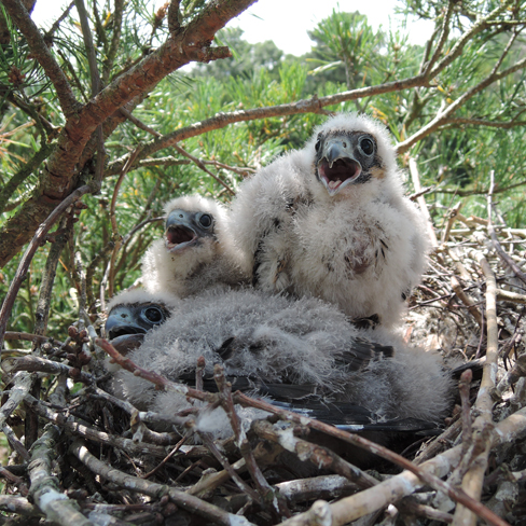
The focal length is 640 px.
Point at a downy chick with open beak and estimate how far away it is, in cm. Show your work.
Position in the image: (335, 223)
Edge pixels: (284, 156), (402, 312)
Span in the image = √((402 - 284)² + (312 - 156)²) = 196 px
Actual span ≈ 15.5 cm
Depth = focal length × actual span / span in the image = 640 × 15.5 / 196 = 50.6 cm
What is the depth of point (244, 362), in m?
0.430
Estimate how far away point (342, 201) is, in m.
0.500
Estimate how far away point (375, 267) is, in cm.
48.9
